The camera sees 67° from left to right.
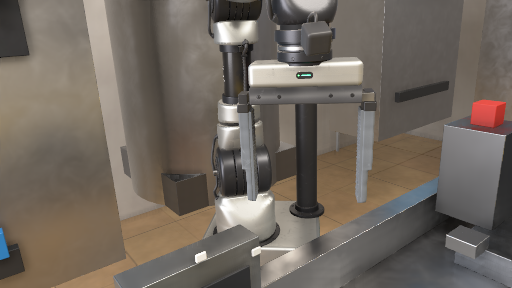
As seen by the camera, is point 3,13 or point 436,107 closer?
point 3,13

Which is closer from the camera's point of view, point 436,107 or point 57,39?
point 57,39

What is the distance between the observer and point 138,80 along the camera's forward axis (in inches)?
47.78

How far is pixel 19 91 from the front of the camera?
794mm

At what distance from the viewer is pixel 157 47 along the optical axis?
3.776 ft

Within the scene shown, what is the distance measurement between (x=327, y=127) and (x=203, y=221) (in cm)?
194.9

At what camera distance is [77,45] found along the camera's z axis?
2.762ft

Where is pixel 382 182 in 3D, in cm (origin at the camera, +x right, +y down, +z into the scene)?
(115.0, 35.0, 348.7)

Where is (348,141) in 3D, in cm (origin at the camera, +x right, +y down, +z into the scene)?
(109.7, -3.0, 454.6)

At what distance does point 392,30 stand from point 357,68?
4.977 feet

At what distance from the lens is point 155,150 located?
4.155 feet

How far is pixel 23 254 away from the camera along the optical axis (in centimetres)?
86.4

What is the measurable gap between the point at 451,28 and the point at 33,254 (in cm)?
217.5

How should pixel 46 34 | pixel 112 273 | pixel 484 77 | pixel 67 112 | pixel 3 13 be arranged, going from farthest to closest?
1. pixel 484 77
2. pixel 112 273
3. pixel 67 112
4. pixel 46 34
5. pixel 3 13

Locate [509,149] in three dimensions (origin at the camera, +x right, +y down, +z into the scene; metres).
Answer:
(0.534, 0.012, 0.808)

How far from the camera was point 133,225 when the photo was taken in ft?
9.613

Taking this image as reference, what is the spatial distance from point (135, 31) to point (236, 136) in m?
0.587

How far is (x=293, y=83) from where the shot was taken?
43.6cm

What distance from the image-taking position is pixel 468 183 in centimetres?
86.4

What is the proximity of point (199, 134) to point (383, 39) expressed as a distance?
1.028 m

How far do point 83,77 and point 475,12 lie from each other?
4268 millimetres

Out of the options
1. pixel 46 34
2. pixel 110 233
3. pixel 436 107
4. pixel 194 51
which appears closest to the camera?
pixel 46 34

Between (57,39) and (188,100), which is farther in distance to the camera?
(188,100)
